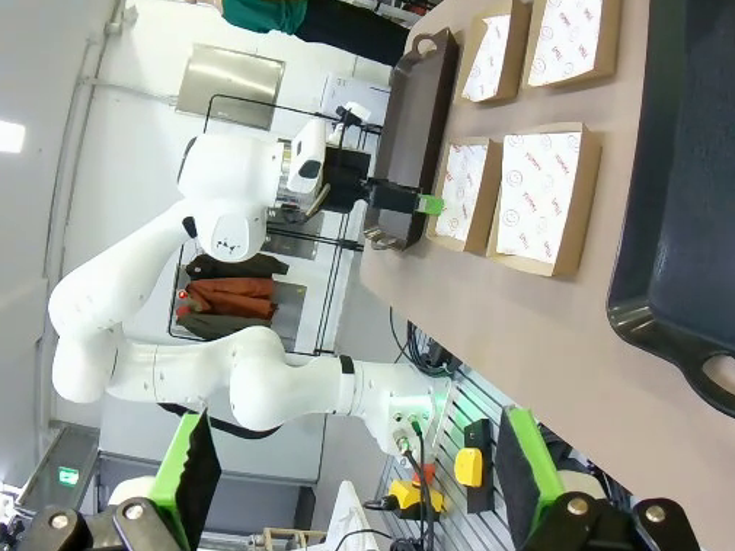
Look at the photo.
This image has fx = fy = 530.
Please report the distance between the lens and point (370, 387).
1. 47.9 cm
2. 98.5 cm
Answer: 2
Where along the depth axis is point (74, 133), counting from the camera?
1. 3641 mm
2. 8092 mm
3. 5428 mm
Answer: 1
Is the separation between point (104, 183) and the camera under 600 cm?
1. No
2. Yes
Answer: 2
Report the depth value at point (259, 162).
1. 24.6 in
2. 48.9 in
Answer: 1
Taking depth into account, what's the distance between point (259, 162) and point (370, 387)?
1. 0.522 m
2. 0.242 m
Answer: 1
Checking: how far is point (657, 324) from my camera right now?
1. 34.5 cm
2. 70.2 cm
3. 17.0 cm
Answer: 1
